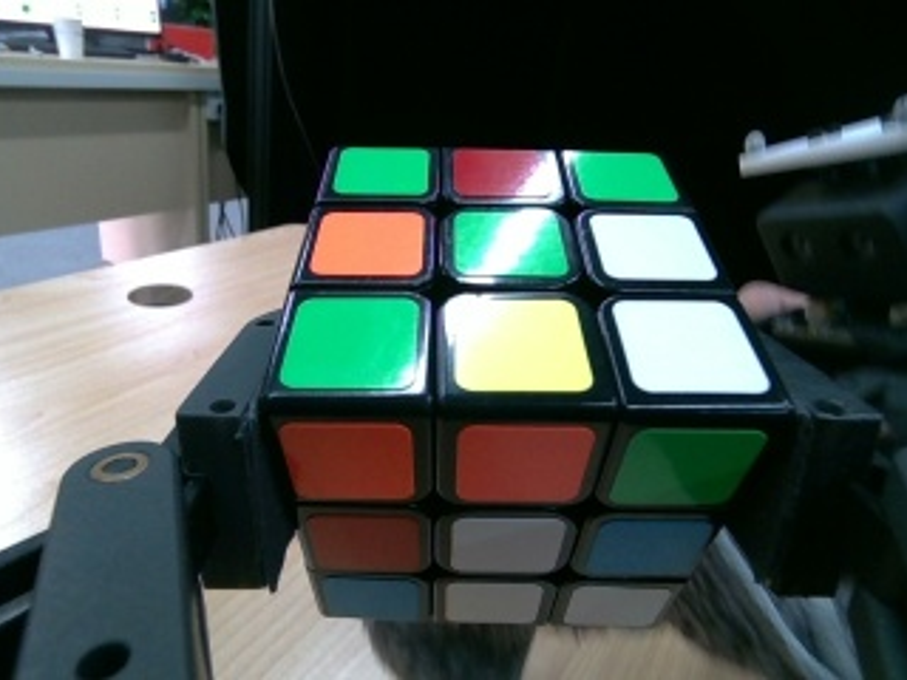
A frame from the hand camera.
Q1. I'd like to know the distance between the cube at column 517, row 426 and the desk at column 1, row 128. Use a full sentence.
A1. Going straight from the cube at column 517, row 426 to the desk at column 1, row 128 covers 1.741 m.

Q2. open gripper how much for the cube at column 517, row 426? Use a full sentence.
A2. The width of the cube at column 517, row 426 is 0.061 m.

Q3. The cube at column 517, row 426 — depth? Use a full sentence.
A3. Measured from the camera, the cube at column 517, row 426 is 0.071 m away.

